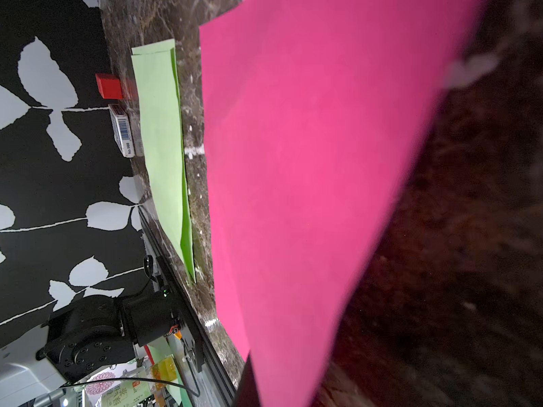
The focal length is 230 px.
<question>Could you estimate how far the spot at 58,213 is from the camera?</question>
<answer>47.8 cm.</answer>
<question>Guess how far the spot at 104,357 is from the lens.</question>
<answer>27.6 cm.</answer>
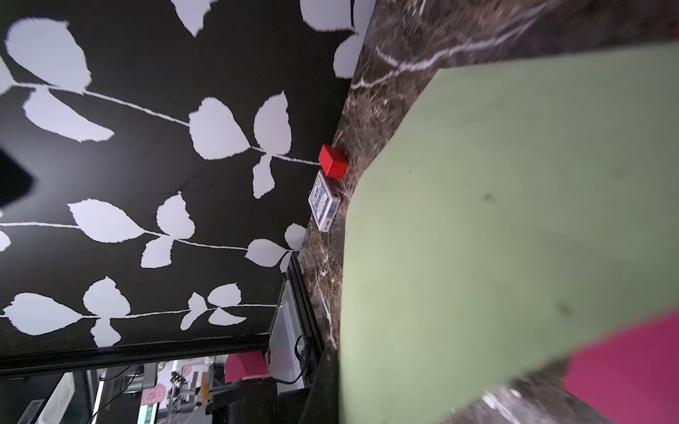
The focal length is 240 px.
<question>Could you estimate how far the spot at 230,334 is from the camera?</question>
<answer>65.3 cm.</answer>
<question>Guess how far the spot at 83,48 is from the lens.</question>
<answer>32.2 cm.</answer>
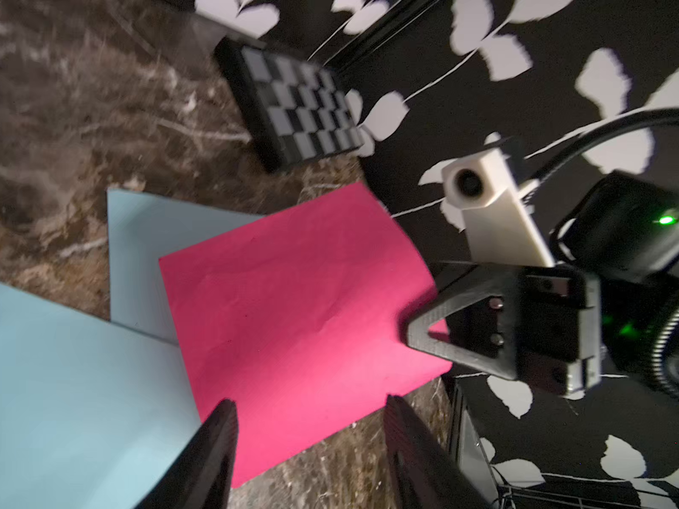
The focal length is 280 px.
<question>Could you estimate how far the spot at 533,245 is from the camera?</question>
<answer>17.3 cm.</answer>
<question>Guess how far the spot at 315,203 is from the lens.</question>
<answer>18.8 cm.</answer>
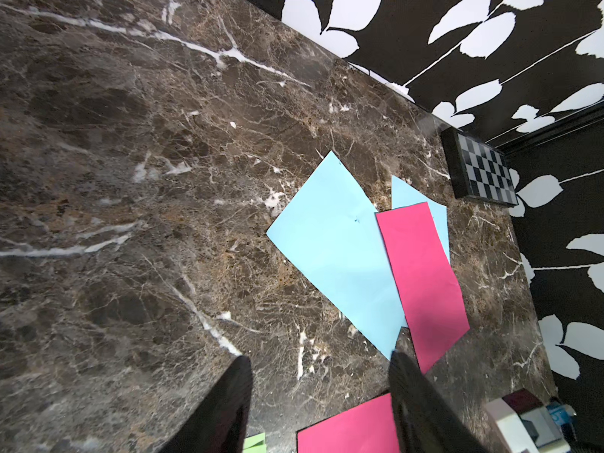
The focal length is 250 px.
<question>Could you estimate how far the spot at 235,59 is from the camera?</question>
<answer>28.4 cm.</answer>
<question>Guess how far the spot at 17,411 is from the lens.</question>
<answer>15.2 cm.</answer>
